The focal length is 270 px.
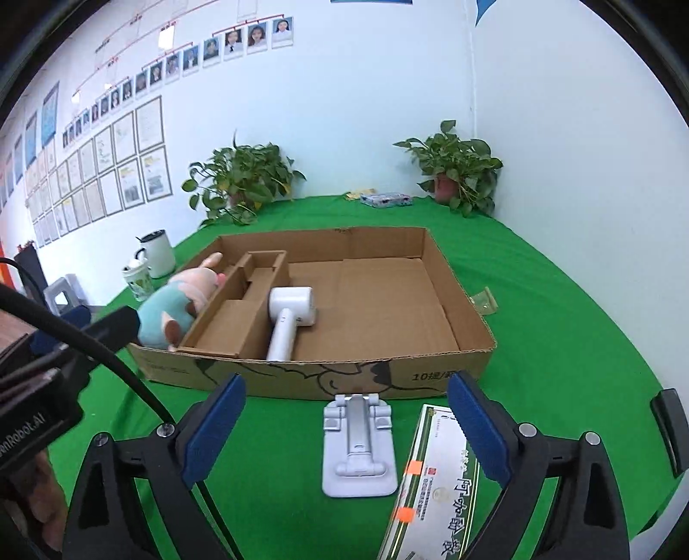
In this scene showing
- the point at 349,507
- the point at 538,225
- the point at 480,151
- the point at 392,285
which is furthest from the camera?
the point at 480,151

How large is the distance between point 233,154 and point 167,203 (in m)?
0.611

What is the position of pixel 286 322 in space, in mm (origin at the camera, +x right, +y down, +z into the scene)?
(-76, 30, 339)

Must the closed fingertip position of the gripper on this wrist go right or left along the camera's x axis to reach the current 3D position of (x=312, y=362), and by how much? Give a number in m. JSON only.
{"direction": "left", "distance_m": 0.031}

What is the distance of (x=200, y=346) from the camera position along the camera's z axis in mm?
285

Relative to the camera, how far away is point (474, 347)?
0.284 metres

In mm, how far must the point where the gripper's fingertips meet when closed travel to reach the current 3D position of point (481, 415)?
70

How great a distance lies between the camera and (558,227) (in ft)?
1.804

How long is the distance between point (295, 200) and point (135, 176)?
1153 millimetres

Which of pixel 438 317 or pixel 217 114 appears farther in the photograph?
pixel 217 114

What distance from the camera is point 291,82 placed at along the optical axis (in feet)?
3.047

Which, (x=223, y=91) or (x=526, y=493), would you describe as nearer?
(x=526, y=493)

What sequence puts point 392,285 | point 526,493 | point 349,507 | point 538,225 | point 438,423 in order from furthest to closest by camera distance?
point 538,225
point 392,285
point 438,423
point 349,507
point 526,493

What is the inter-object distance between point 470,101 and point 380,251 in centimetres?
107.8

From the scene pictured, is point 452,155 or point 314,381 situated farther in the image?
point 452,155

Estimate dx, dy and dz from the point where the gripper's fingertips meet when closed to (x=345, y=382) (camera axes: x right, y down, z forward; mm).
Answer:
(-1, 46, 128)

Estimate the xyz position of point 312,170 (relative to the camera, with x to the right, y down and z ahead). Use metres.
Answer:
(-0.158, -0.632, 1.182)

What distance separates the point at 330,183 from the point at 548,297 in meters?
1.085

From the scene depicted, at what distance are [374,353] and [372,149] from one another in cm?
110.6

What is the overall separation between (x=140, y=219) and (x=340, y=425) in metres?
1.865

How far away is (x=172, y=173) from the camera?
117.4 cm

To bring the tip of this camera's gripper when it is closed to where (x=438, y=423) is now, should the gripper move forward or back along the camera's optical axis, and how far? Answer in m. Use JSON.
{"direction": "forward", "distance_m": 0.085}

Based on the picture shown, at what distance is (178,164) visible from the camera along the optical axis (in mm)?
1147

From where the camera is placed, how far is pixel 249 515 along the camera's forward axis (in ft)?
0.546

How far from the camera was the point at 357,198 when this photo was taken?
1117mm

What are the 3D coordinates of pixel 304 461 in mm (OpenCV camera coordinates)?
(-39, 155, 220)

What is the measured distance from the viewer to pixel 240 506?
17.3 centimetres
